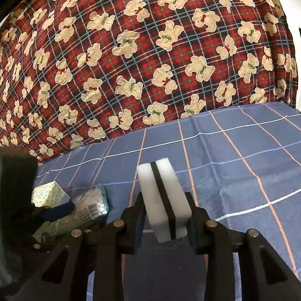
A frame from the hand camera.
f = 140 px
the surface at (229, 120) camera range: 29 cm
the white sponge at (161, 197) depth: 9 cm
the surface at (88, 195) z distance from camera: 19 cm
camera depth of the swab bag at (87, 208): 17 cm
the blue checked cloth at (254, 166) distance to camera: 16 cm
